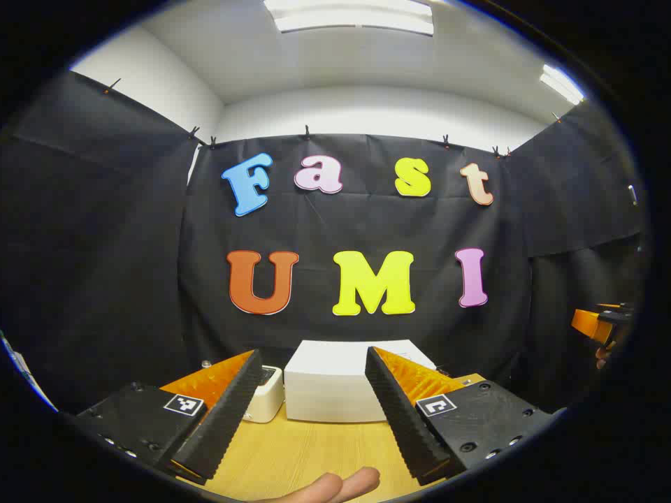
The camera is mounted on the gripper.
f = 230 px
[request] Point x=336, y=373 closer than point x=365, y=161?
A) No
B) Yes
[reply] B
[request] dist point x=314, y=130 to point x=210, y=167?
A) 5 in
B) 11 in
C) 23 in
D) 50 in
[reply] C
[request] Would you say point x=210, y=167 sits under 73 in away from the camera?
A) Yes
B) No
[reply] A
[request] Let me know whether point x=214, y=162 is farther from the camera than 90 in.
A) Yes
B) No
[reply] B
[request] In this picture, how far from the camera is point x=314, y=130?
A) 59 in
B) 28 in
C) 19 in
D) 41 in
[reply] D
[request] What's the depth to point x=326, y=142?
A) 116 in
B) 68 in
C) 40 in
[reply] C
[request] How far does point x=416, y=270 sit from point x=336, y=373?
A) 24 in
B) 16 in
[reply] A
